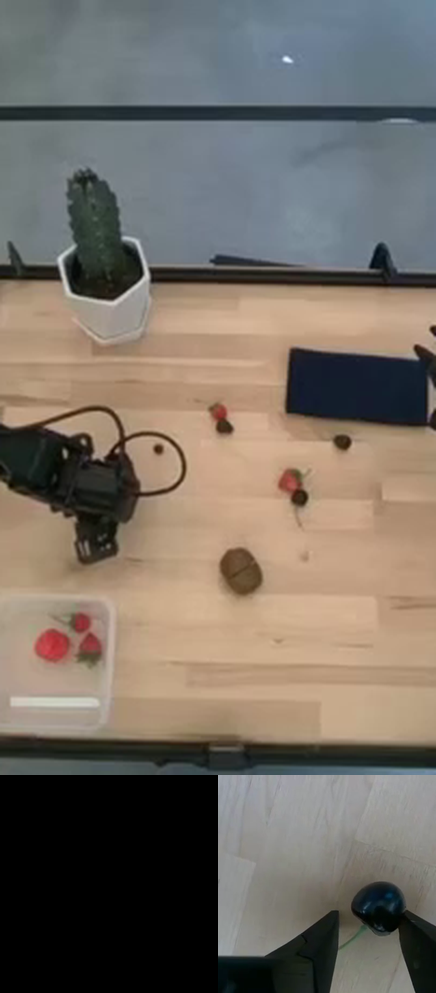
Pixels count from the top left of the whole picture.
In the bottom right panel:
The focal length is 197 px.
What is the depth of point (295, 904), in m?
0.11
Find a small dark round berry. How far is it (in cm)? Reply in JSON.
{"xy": [379, 908], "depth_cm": 9.0}
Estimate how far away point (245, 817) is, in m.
0.10
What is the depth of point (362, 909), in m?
0.09
